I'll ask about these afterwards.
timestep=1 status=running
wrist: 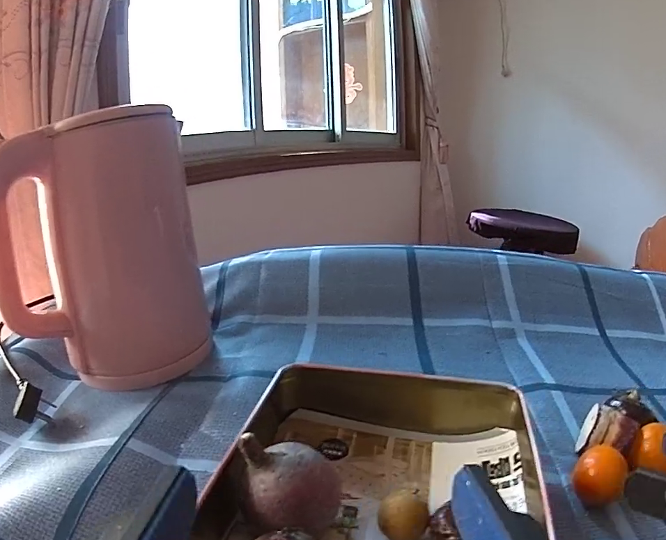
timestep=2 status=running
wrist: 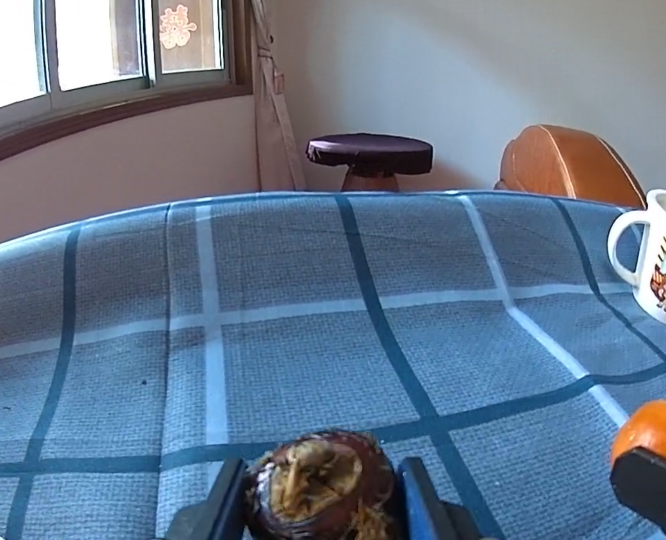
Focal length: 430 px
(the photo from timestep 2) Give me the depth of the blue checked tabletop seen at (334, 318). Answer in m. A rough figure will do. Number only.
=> 0.3
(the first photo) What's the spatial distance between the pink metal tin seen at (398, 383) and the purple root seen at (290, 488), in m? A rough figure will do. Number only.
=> 0.1
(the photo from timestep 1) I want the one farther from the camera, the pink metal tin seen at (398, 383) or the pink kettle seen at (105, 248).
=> pink kettle
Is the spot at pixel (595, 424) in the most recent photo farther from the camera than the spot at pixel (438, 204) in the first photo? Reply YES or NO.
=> NO
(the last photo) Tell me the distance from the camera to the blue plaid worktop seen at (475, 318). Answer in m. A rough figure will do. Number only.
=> 0.3
